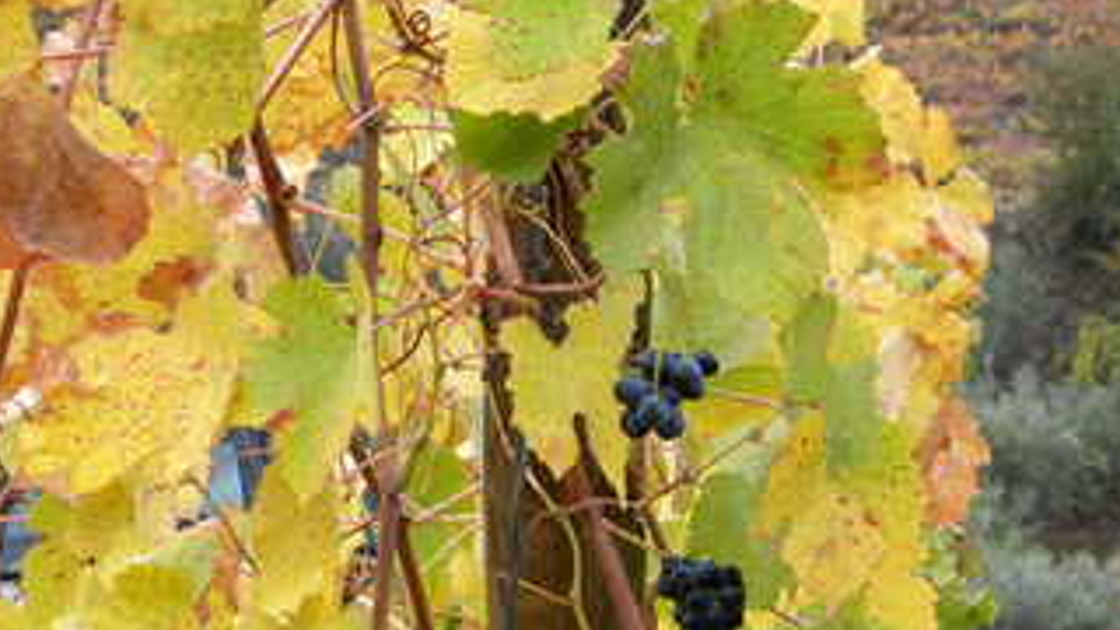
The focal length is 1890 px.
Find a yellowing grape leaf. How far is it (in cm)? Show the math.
Pixel: (733, 159)
Edges: (624, 274), (813, 19)
Apparent span = sqrt((813 - 624)^2 + (274 - 19)^2) = 317 px
True span ≈ 14.2 cm
Distance from the camera = focal length * true span / apparent span = 1890 * 14.2 / 317 = 84.7 cm
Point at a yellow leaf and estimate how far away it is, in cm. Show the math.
Pixel: (138, 400)
Edges: (26, 481), (239, 323)
Apparent span = sqrt((239 - 26)^2 + (481 - 323)^2) = 265 px
True span ≈ 11.8 cm
Distance from the camera = focal length * true span / apparent span = 1890 * 11.8 / 265 = 84.2 cm
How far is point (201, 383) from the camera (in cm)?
84.8
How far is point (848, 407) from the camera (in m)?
0.929
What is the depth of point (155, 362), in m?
0.847
